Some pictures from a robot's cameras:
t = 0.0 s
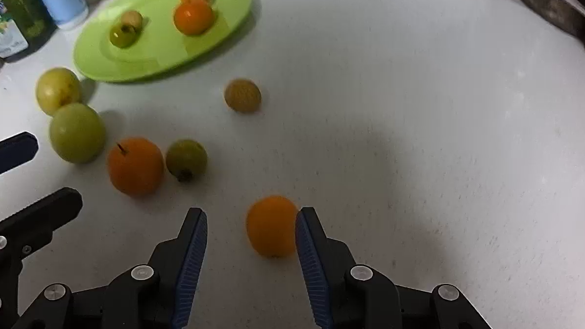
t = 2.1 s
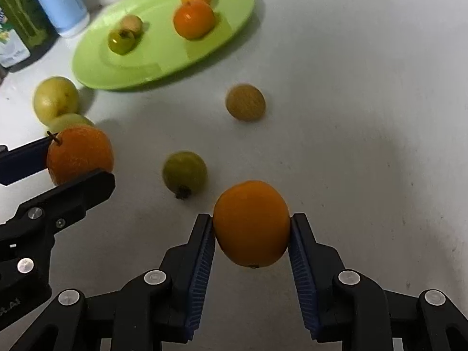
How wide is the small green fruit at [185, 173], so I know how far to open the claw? roughly 2.9 cm
